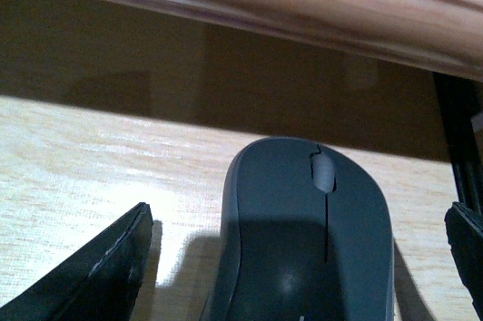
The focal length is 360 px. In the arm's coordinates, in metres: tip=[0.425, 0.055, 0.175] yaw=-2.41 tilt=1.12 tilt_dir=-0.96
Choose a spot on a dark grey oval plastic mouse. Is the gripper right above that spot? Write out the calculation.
Dark grey oval plastic mouse: pixel (304, 262)
Going straight down, the gripper lands at: (294, 217)
Offset right in the picture: about 0.002 m
Offset up in the picture: about -0.013 m
Picture right, in the arm's axes = (cos(yaw), sin(yaw)) = (cos(-2.41), sin(-2.41)) = (-0.744, -0.668)
Picture up, in the arm's axes = (-sin(yaw), cos(yaw)) = (0.668, -0.744)
Move = offset right * picture right + offset up * picture up = 0.002 * (-0.744, -0.668) + (-0.013) * (0.668, -0.744) = (-0.010, 0.008) m
New position = tip + move = (0.425, 0.055) + (-0.010, 0.008) = (0.415, 0.063) m
Distance to move = sqrt((-0.010)^2 + 0.008^2) = 0.013 m
Lined up (within 0.02 m)? 0.013 < 0.02, so yes
